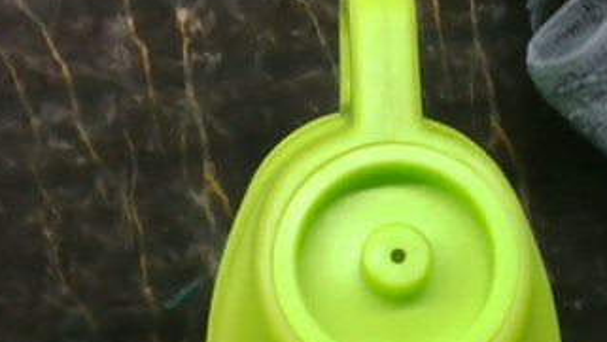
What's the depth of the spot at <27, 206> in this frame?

Roughly 43.8 centimeters.

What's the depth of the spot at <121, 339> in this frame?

Roughly 43.7 centimeters.

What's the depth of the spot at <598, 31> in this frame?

Roughly 36.9 centimeters.

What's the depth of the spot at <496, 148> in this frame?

Roughly 43.5 centimeters.

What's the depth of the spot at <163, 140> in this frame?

Roughly 43.7 centimeters.

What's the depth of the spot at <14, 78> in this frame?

Roughly 43.9 centimeters.

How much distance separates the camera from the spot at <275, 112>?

Roughly 43.6 centimeters.

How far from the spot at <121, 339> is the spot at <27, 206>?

Roughly 7.9 centimeters.

